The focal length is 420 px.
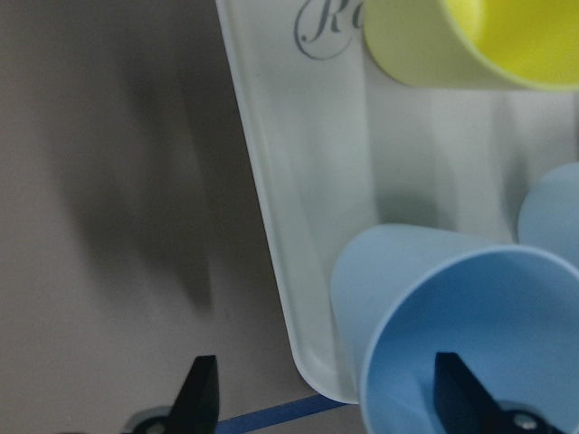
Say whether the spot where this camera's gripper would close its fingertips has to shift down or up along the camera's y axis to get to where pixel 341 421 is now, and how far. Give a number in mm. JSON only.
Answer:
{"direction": "down", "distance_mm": 46}

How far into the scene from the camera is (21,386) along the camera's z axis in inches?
7.37

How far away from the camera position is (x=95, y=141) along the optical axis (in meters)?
0.172

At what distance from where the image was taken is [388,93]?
18.4cm

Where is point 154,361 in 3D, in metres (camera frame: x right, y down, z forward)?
(-0.063, 0.066, 0.193)

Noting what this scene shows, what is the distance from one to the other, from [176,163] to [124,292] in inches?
2.45

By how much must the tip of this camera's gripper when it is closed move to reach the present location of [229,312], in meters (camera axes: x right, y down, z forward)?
(-0.041, -0.014, 0.033)

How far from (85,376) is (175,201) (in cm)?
9.1

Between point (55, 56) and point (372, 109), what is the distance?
0.131 m

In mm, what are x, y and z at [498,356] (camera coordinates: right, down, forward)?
(78, 52, 157)

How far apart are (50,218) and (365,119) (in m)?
0.141

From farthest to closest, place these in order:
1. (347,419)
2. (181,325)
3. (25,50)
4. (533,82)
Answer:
(347,419) > (181,325) > (25,50) > (533,82)

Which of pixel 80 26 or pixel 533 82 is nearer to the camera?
pixel 533 82

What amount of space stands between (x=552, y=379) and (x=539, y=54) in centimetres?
10.8

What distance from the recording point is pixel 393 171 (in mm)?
191

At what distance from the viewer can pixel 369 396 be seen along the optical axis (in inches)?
5.76

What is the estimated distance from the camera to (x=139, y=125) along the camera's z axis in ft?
0.570

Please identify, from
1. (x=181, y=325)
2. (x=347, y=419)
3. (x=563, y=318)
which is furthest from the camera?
(x=347, y=419)

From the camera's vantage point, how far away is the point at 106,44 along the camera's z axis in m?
0.167

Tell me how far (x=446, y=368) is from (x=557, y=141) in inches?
5.20

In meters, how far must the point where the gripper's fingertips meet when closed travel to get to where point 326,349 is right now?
0.041

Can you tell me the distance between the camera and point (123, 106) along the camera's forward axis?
171mm

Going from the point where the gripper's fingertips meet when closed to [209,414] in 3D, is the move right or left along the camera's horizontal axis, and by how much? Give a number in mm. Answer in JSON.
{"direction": "left", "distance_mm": 39}

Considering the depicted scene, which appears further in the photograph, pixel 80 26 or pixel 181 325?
pixel 181 325

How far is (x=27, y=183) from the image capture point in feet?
0.563

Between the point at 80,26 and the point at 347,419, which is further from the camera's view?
the point at 347,419

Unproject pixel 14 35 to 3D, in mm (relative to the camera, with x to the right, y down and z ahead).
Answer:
(-107, -71, 161)
